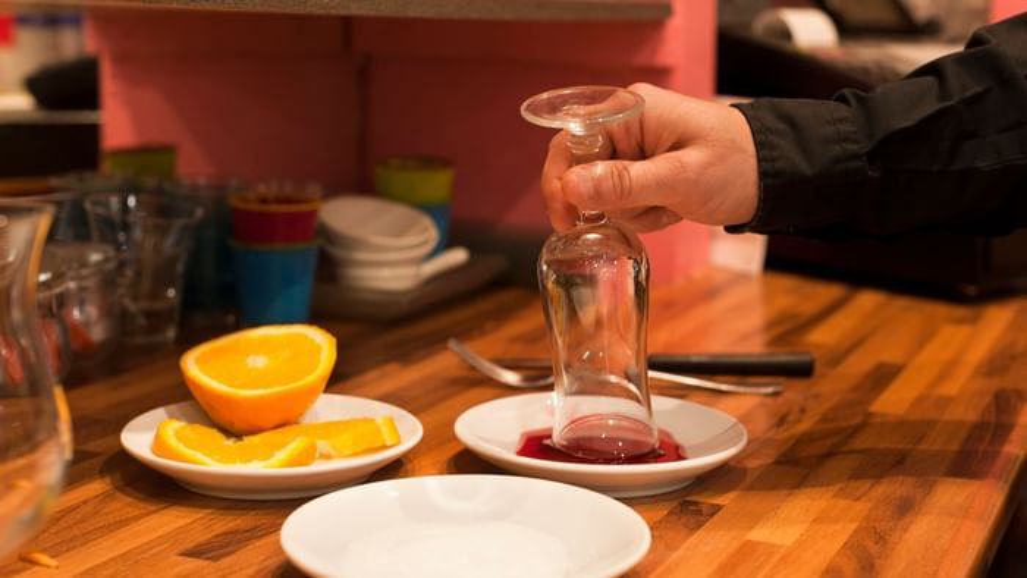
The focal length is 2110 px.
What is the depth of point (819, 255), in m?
1.610
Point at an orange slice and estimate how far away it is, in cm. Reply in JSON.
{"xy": [229, 448], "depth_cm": 100.5}
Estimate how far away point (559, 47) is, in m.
1.481
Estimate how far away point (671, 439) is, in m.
1.082
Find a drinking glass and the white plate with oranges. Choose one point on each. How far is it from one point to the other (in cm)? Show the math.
Drinking glass: at (594, 298), depth ≈ 106.3 cm
White plate with oranges: at (269, 421), depth ≈ 103.9 cm
Offset across the image ≈ 17.2 cm
Depth offset = 106.3 - 103.9 = 2.4 cm
Straight-line distance = √(offset across the image² + depth offset²) = √(17.2² + 2.4²) = 17.4 cm
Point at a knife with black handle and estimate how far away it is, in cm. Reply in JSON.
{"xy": [707, 364], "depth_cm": 125.0}
